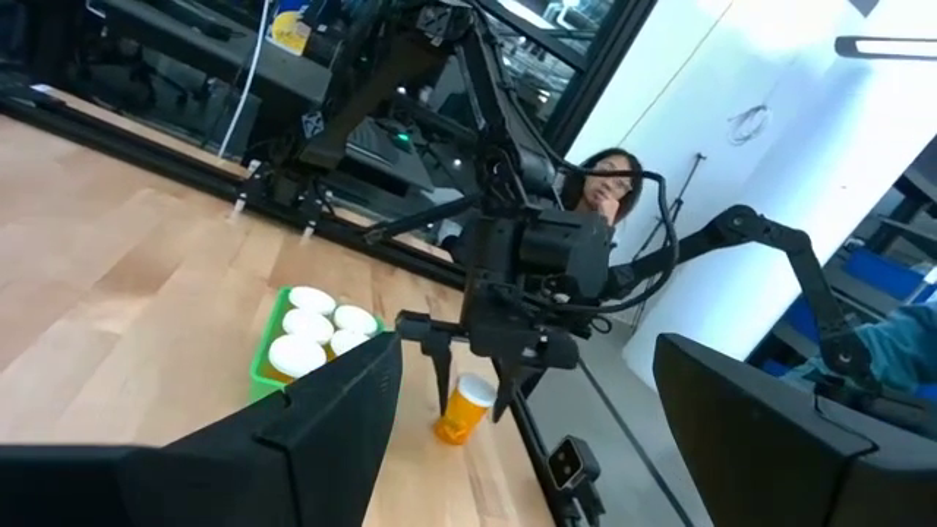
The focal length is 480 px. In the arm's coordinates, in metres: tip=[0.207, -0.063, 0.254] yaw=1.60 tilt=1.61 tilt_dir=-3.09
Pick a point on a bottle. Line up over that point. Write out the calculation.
Bottle: pixel (469, 410)
Going straight down, the gripper lands: below the picture
Error right in the picture ≈ 0.102 m
Error up in the picture ≈ 0.317 m
Picture right, in the arm's axes = (cos(yaw), sin(yaw)) = (cos(1.60), sin(1.60)) = (-0.029, 1.000)
Picture up, in the arm's axes = (-sin(yaw), cos(yaw)) = (-1.000, -0.029)
Move = error right × picture right + error up × picture up = 0.102 × (-0.029, 1.000) + 0.317 × (-1.000, -0.029) = (-0.320, 0.093) m
Target = tip + move = (0.207, -0.063) + (-0.320, 0.093) = (-0.113, 0.030) m
Distance to move = √((-0.320)² + 0.093²) = 0.333 m
Lined up before moving (within 0.02 m)? 0.333 ≥ 0.02, so no
